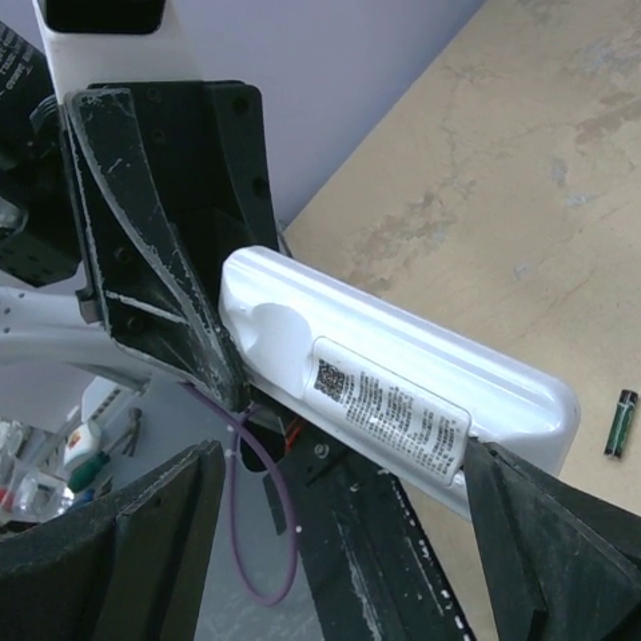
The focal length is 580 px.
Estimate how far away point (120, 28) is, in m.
0.214
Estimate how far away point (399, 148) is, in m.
0.658
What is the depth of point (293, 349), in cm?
18.6
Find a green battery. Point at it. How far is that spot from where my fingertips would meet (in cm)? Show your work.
Where the fingertips would meet: at (345, 431), depth ≈ 14.8 cm
Green battery: at (626, 403), depth ≈ 35.9 cm
Forward = object depth - fingertip depth = 35.9 - 14.8 = 21.1 cm
Right of the fingertips ≈ 17.2 cm
Down from the fingertips ≈ 2.1 cm
Straight-line distance = sqrt(forward^2 + right^2 + down^2) = sqrt(21.1^2 + 17.2^2 + 2.1^2) = 27.3 cm
